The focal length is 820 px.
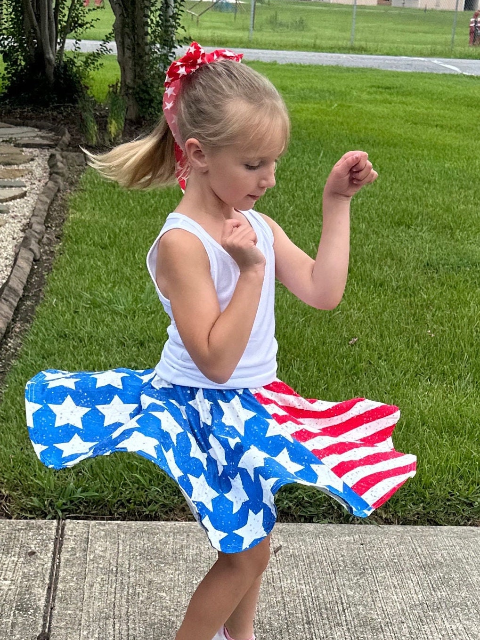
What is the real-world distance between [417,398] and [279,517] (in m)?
0.90

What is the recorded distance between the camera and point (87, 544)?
8.00ft

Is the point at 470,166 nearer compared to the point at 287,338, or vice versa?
the point at 287,338

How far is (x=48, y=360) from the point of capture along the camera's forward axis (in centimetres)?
350

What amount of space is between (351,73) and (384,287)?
40.3ft

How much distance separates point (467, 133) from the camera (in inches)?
361

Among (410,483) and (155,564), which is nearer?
(155,564)

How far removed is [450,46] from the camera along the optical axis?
85.8ft

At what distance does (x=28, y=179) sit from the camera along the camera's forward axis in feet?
21.3

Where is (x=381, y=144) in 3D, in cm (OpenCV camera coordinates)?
(140, -173, 814)

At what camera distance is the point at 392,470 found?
1884 millimetres

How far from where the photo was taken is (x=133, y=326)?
3.87 metres

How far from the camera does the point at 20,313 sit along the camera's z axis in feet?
13.5

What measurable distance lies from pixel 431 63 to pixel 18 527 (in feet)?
64.5

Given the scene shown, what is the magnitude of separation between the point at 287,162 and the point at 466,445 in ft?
14.9

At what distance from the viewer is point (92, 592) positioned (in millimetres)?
2252

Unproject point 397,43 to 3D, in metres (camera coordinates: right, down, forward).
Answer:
(4.95, -8.72, 25.95)

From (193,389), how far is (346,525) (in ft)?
3.14

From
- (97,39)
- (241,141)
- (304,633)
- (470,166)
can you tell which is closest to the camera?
(241,141)

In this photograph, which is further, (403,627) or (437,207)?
(437,207)

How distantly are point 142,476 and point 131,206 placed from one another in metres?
3.34

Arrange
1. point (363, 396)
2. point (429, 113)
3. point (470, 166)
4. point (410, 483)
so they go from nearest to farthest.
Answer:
point (410, 483) < point (363, 396) < point (470, 166) < point (429, 113)

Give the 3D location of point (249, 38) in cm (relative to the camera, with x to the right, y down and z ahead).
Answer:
(27, -803, 2350)
